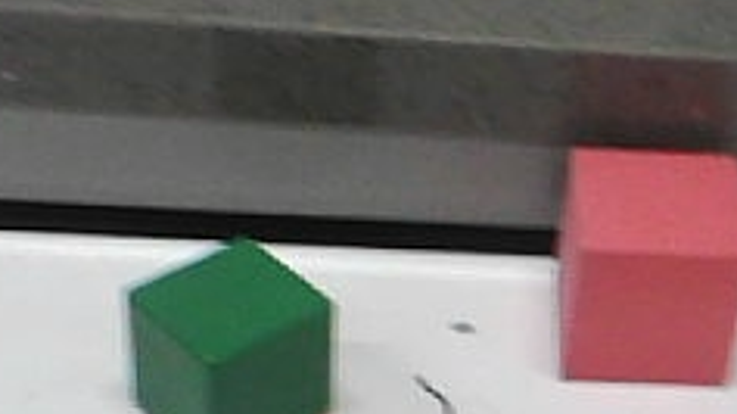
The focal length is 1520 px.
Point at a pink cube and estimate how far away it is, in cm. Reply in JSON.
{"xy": [657, 247], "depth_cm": 49.5}
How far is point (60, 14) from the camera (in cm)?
51.7
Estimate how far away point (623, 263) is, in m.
0.495
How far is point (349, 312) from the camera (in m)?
0.549
